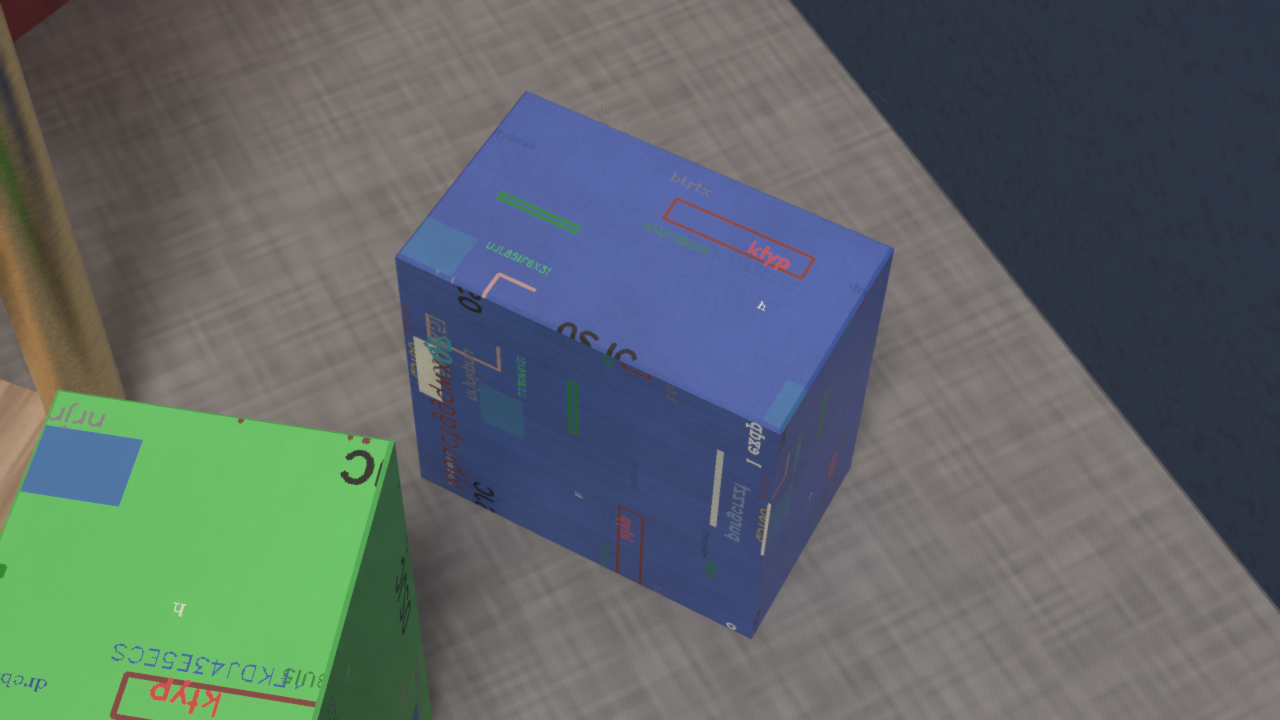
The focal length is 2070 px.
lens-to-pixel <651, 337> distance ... 0.427 meters.
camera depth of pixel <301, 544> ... 0.360 meters.
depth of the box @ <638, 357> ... 0.424 meters.
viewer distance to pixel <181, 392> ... 0.524 meters.
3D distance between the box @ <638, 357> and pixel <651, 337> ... 0.006 meters.
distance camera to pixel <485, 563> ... 0.498 meters.
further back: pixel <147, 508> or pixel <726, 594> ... Pixel <726, 594>.
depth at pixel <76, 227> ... 0.554 meters.
